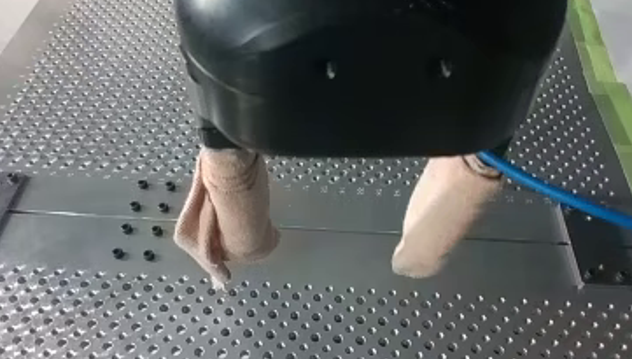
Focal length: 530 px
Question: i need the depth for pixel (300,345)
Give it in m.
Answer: 0.460 m

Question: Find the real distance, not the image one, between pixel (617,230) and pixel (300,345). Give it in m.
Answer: 0.345 m

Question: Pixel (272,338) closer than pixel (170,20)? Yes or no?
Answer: yes

